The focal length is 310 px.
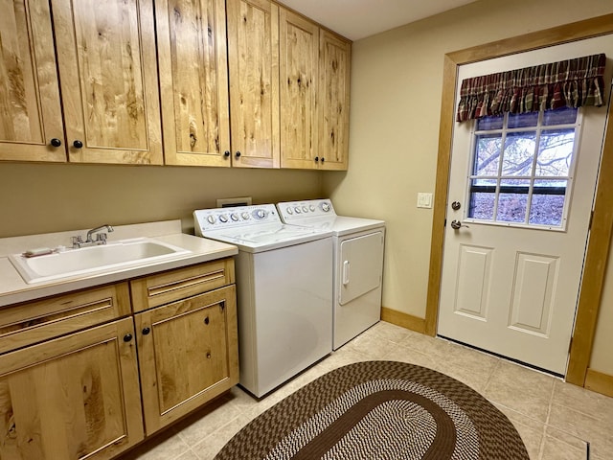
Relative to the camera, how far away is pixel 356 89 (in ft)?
8.80

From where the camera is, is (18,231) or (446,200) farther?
(446,200)

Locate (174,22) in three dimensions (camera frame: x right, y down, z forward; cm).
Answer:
(-66, -104, 155)

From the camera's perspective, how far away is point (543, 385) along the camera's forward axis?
194cm

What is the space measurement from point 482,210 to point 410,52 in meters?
1.30

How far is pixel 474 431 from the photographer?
5.09 feet

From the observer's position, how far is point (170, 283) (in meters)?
1.42

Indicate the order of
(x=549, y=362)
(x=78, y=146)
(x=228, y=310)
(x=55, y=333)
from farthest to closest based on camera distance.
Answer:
(x=549, y=362)
(x=228, y=310)
(x=78, y=146)
(x=55, y=333)

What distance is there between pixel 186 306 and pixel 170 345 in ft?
0.62

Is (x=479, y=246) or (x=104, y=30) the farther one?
(x=479, y=246)

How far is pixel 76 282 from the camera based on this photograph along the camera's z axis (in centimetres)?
112

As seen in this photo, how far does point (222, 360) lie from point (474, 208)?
1958mm

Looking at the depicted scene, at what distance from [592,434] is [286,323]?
1667 mm

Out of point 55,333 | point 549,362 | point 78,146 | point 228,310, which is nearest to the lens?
point 55,333

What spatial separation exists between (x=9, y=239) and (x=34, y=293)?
2.15 feet

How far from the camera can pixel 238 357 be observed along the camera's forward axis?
1.79 meters

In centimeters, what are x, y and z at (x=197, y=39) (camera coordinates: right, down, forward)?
(-58, -101, 165)

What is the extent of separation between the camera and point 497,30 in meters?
1.97

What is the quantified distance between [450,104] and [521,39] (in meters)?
0.50

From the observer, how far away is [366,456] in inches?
55.3

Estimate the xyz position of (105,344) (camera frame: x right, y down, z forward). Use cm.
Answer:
(-81, 46, 125)

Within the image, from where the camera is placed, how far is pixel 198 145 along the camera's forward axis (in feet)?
5.69

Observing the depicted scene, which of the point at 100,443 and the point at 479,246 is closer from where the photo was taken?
the point at 100,443
